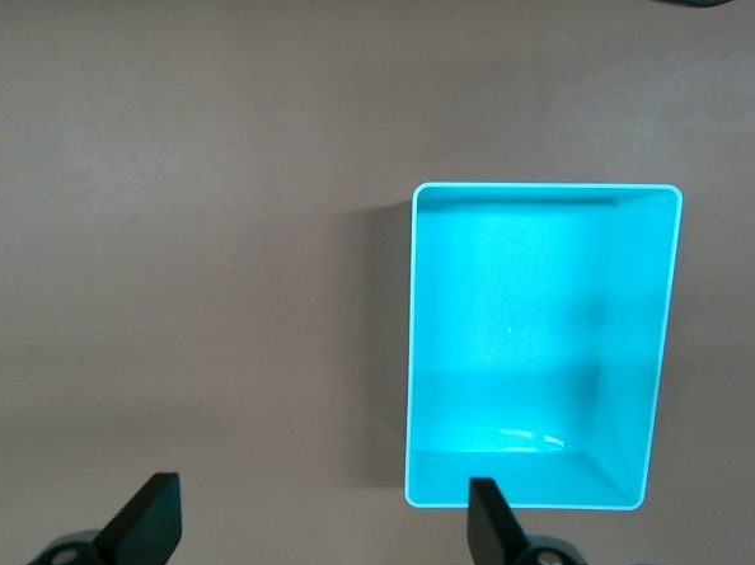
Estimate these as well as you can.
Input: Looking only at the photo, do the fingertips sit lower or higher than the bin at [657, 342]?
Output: The fingertips are lower in the photo.
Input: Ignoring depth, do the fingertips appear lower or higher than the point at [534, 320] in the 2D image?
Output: In the 2D image, the fingertips appear lower than the point at [534, 320].
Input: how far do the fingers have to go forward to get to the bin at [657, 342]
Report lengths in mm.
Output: Around 295 mm forward.
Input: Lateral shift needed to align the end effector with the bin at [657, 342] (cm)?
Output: Probably 29.3 cm to the right.
